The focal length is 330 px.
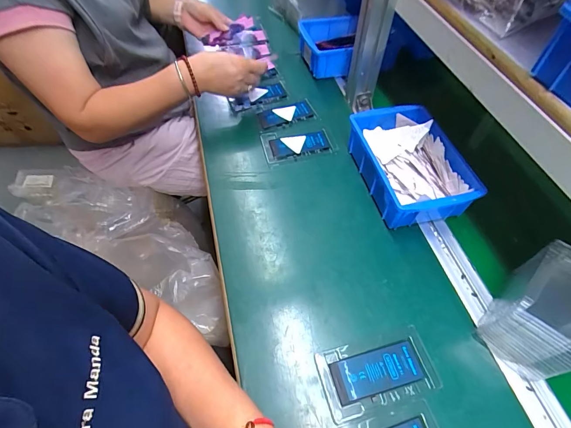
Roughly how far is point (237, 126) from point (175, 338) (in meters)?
0.441

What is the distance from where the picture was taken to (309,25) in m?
0.700

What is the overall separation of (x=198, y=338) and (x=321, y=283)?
0.558 feet

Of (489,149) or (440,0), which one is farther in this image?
(489,149)

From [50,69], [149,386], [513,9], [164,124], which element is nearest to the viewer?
[149,386]

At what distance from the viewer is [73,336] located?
21.9 centimetres

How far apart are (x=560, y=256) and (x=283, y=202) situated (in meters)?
0.355

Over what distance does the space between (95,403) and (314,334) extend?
0.247 metres

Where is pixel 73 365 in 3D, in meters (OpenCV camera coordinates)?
(-0.137, 0.098, 0.213)

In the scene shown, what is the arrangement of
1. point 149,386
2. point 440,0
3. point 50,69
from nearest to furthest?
point 149,386
point 440,0
point 50,69

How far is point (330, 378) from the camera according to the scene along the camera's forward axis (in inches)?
14.77

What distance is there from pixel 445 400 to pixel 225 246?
0.326m

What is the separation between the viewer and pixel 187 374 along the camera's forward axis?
338 mm

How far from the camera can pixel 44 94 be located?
53.1 cm

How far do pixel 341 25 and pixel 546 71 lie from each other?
0.535 m

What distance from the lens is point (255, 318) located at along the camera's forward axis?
41.3 centimetres

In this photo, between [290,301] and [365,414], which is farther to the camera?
[290,301]

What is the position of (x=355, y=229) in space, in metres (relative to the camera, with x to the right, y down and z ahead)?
(0.105, 0.024, 0.493)

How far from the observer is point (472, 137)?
0.853 metres

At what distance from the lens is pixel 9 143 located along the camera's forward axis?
5.143ft

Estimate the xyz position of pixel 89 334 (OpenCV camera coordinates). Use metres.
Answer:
(-0.137, 0.084, 0.230)

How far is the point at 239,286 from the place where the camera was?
0.441 meters

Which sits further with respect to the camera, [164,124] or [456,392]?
[164,124]
